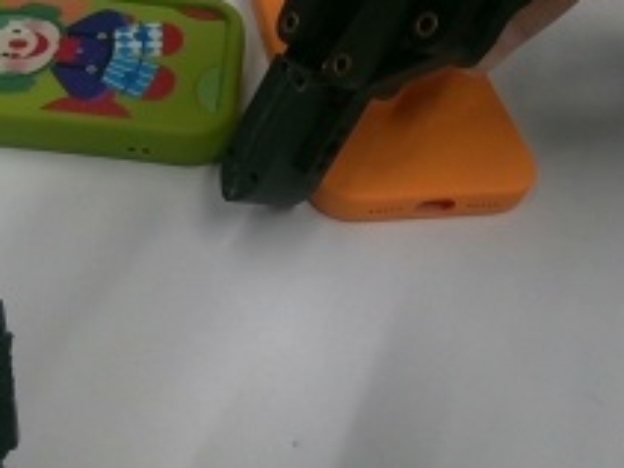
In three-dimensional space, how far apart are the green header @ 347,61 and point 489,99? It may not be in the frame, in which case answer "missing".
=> missing
